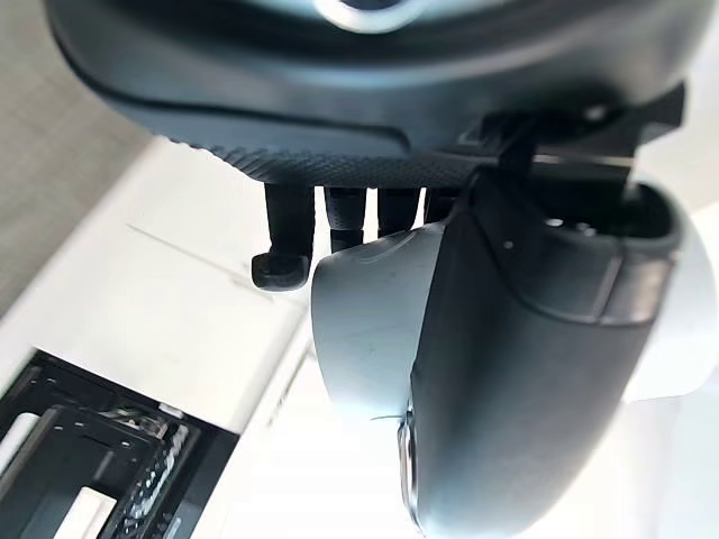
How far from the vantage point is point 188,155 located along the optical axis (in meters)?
1.039

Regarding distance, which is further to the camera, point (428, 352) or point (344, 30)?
point (428, 352)

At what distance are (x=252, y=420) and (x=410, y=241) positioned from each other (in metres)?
0.918

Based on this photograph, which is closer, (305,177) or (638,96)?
(638,96)

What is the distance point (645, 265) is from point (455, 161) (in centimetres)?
3.6

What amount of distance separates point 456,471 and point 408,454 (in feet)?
0.063

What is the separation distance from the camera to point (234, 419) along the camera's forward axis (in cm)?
90.2

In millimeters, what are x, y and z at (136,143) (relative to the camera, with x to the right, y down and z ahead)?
(-719, -436, 1019)

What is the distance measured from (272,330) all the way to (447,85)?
986mm

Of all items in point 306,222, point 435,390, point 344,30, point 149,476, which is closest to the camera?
point 344,30

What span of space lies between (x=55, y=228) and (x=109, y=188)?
176 mm

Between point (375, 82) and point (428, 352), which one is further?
point (428, 352)

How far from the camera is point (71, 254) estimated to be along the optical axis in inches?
36.14

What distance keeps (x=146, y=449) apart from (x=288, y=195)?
2.481 ft

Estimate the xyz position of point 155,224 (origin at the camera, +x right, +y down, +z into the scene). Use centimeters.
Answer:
(-63.2, -18.3, 97.6)

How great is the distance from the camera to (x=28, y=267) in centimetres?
89.1

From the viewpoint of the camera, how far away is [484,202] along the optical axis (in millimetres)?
50

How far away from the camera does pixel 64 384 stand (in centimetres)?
84.8

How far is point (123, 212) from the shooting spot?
966 millimetres

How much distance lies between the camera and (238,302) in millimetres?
969

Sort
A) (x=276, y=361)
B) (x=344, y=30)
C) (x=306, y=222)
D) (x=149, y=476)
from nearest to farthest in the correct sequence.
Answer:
(x=344, y=30), (x=306, y=222), (x=149, y=476), (x=276, y=361)

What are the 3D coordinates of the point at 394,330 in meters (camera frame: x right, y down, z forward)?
(0.006, 0.013, 0.099)

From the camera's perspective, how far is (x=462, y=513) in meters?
0.068
